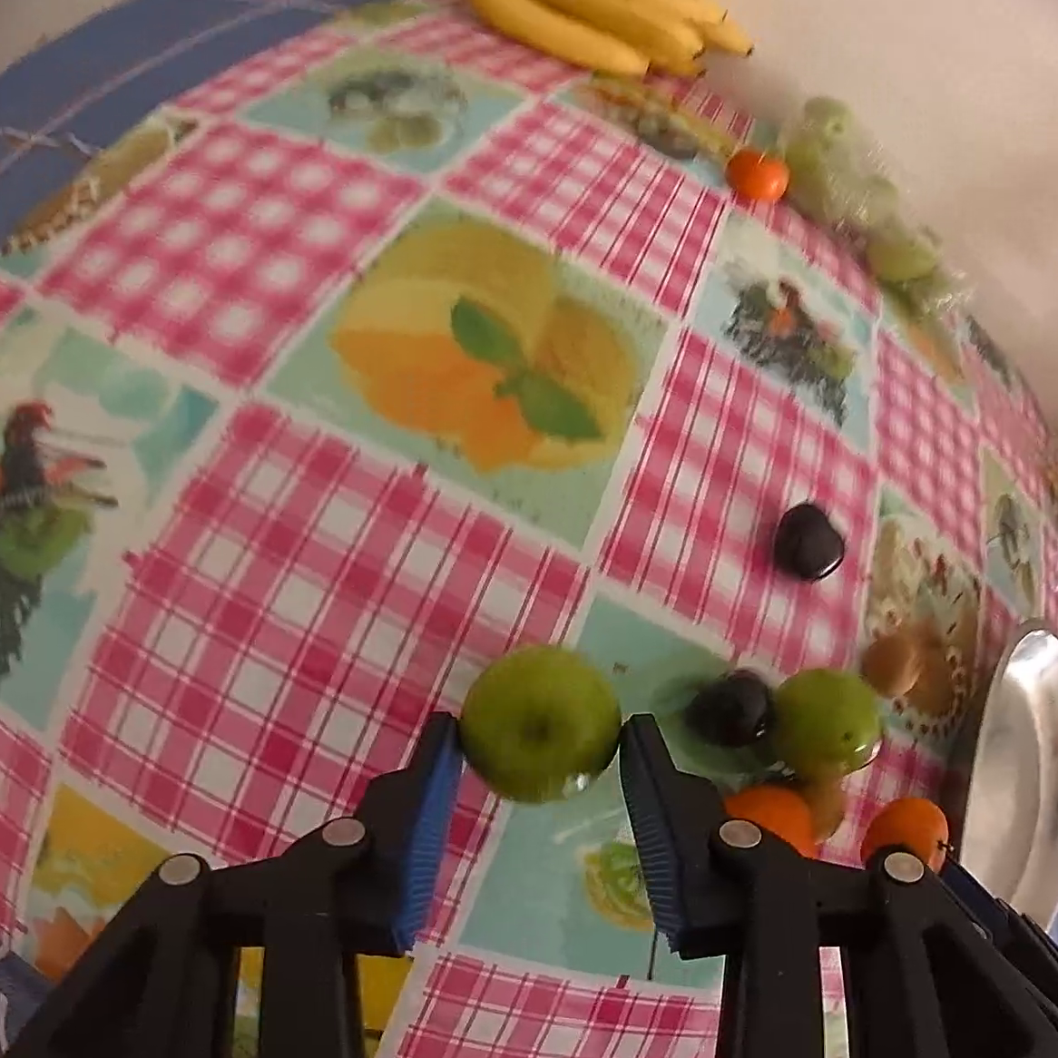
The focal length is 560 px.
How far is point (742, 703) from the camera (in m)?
0.16
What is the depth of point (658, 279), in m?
0.22
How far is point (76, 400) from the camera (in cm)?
12.9
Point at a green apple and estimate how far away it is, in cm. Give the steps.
Pixel: (542, 718)
Endpoints: (480, 775), (599, 673)
Apparent span = √((599 − 480)² + (775 − 673)²) = 157 px
Real span ≈ 3.4 cm
Depth = focal length × real span / apparent span = 560 × 3.4 / 157 = 12.1 cm
